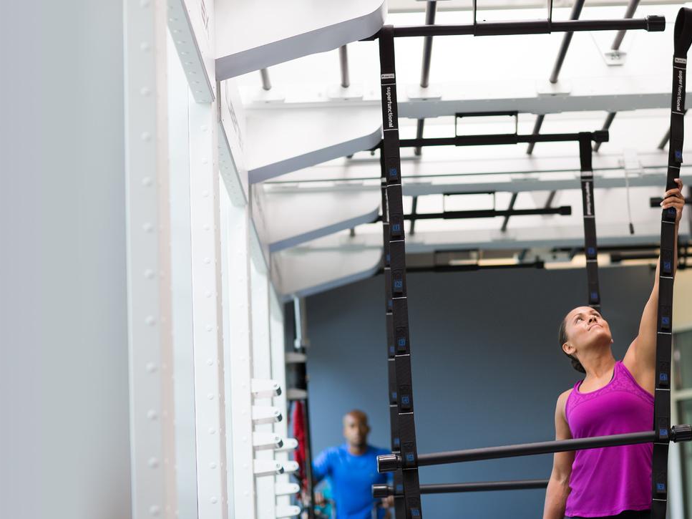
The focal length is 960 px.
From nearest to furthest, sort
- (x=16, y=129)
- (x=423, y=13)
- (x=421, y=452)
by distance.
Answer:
(x=16, y=129), (x=423, y=13), (x=421, y=452)

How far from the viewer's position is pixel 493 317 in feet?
36.8

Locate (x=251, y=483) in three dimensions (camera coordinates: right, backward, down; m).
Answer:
(-0.41, -4.15, 0.97)

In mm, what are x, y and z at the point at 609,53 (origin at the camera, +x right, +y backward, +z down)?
(1424, -5204, -1115)

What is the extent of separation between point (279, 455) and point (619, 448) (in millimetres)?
3641

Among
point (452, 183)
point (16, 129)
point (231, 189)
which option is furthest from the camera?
point (452, 183)

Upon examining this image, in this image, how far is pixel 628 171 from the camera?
655 cm

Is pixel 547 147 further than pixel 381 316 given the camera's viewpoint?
No

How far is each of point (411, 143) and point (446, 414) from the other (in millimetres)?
6198

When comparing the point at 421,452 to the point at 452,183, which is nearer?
the point at 452,183

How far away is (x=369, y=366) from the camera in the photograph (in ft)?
35.9

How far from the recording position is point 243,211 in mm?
4475

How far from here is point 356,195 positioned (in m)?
6.69

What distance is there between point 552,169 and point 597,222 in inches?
59.5

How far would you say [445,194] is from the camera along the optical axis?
6.42m

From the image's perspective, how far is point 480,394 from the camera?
36.0 feet

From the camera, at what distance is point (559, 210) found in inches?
239

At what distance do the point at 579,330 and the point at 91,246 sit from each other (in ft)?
7.17

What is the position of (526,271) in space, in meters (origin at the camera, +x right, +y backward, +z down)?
(2.11, -11.27, 0.14)

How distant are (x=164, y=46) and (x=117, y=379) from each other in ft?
2.49

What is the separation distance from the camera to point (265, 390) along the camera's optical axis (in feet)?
14.2

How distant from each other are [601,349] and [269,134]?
211cm
